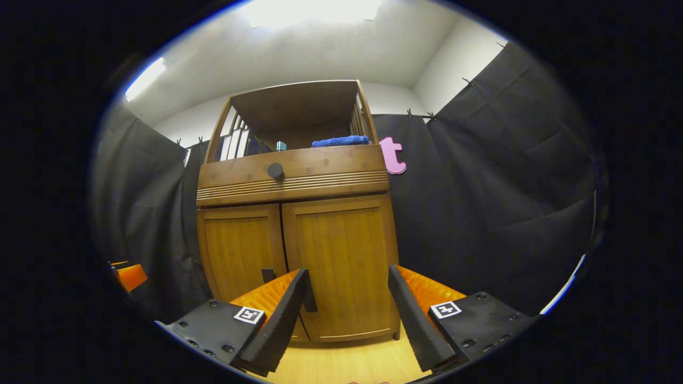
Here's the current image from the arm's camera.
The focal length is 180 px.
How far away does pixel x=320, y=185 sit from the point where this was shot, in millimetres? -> 423 mm
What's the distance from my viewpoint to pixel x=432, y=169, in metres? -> 1.159 m
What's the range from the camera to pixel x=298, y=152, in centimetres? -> 44.8 cm
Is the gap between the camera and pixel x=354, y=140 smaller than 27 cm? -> Nope
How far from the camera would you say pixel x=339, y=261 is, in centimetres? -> 39.7 cm
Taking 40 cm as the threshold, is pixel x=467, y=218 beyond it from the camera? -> Yep
